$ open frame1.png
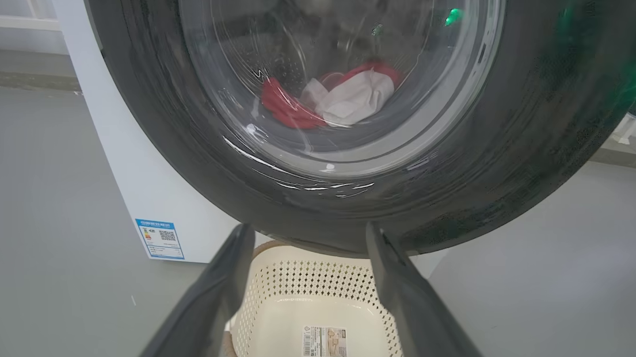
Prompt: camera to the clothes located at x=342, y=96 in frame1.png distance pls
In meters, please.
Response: Measured from the camera, the clothes located at x=342, y=96 in frame1.png is 0.484 m away.

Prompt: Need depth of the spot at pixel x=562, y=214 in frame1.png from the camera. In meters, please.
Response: The distance between the camera and the spot at pixel x=562, y=214 in frame1.png comes out to 0.975 m.

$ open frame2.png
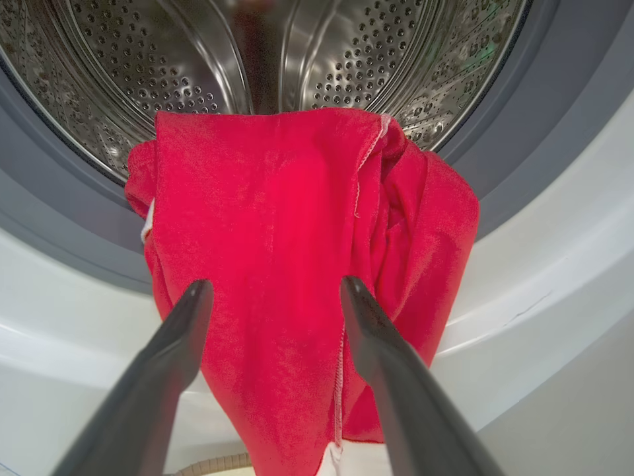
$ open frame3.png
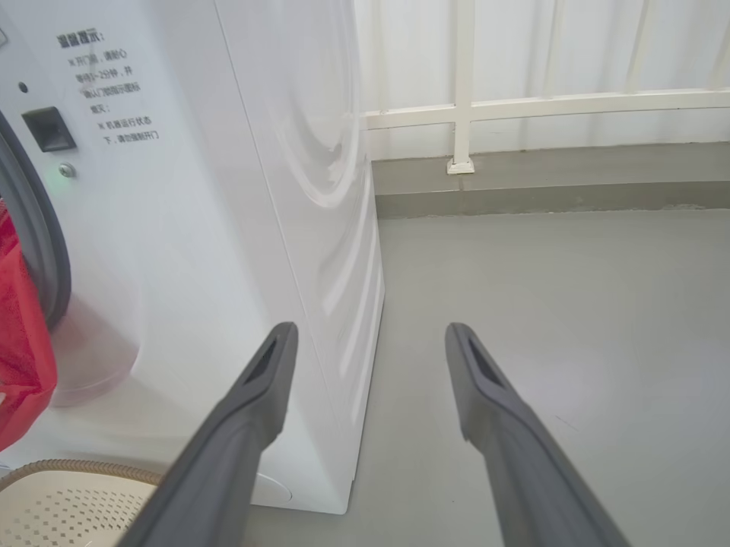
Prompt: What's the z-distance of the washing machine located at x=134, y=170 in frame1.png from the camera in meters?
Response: In camera coordinates, the washing machine located at x=134, y=170 in frame1.png has a depth of 0.449 m.

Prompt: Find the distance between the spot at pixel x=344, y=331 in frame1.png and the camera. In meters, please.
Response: The spot at pixel x=344, y=331 in frame1.png is at a depth of 0.532 m.

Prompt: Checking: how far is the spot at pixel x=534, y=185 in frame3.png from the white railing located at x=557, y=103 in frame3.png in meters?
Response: The white railing located at x=557, y=103 in frame3.png lies at a distance from the spot at pixel x=534, y=185 in frame3.png of about 0.239 m.

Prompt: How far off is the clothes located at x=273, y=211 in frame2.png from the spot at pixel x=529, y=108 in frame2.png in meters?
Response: A string stretched from the spot at pixel x=529, y=108 in frame2.png to the clothes located at x=273, y=211 in frame2.png would measure 0.150 m.

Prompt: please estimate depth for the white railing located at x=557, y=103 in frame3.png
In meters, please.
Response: The distance between the camera and the white railing located at x=557, y=103 in frame3.png comes out to 1.065 m.

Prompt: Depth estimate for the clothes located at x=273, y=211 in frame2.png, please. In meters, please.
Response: The picture puts the clothes located at x=273, y=211 in frame2.png at a depth of 0.189 m.

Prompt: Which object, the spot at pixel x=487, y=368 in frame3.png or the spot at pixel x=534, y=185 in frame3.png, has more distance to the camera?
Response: Of the spot at pixel x=487, y=368 in frame3.png and the spot at pixel x=534, y=185 in frame3.png, the one with the larger depth is the spot at pixel x=534, y=185 in frame3.png.

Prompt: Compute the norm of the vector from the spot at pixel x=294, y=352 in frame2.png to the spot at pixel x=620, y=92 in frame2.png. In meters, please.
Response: A string stretched from the spot at pixel x=294, y=352 in frame2.png to the spot at pixel x=620, y=92 in frame2.png would measure 0.214 m.

